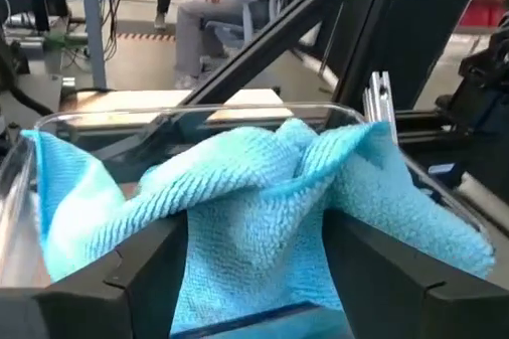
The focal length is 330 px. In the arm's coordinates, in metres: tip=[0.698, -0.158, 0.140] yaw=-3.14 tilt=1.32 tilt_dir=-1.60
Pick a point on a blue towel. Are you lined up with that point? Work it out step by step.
Blue towel: pixel (247, 206)
Going straight down, the gripper lands at: (259, 225)
Error right in the image ≈ -0.006 m
Error up in the image ≈ -0.008 m, ignoring height (the point only appears above the landing spot because of the viewpoint)
Image right, in the arm's axes = (cos(yaw), sin(yaw)) = (cos(-3.14), sin(-3.14)) = (-1.000, -0.002)
Image up, in the arm's axes = (-sin(yaw), cos(yaw)) = (0.002, -1.000)
Move = error right × image right + error up × image up = -0.006 × (-1.000, -0.002) + (-0.008) × (0.002, -1.000) = (0.006, 0.008) m
Goal = tip + move = (0.698, -0.158) + (0.006, 0.008) = (0.704, -0.150) m
Length of the move = √(0.006² + 0.008²) = 0.010 m
Lined up (within 0.02 m)? 0.010 < 0.02, so yes
